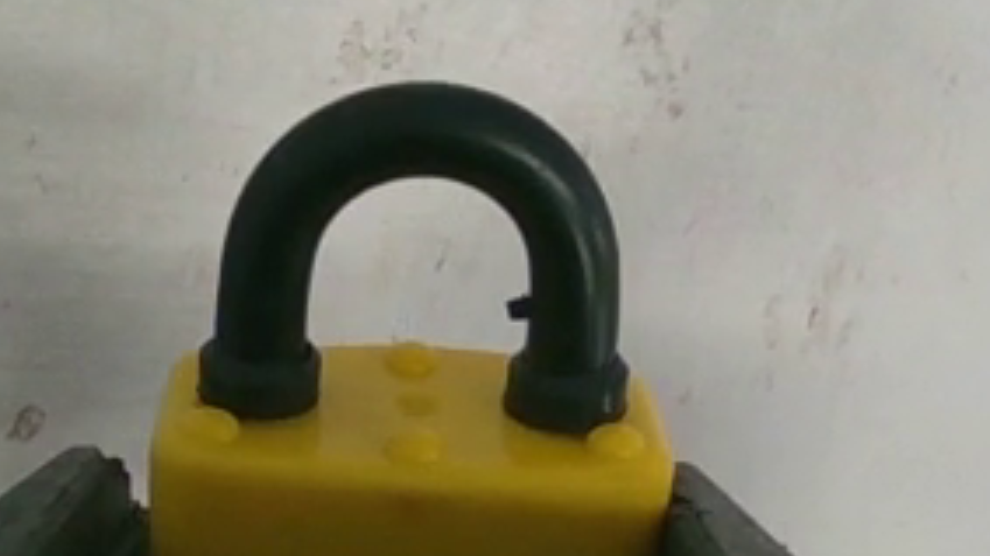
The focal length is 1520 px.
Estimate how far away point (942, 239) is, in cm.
41.4
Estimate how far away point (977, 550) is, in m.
0.51
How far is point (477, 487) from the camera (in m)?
0.12
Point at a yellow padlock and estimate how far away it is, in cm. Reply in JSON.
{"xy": [411, 494], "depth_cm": 12.3}
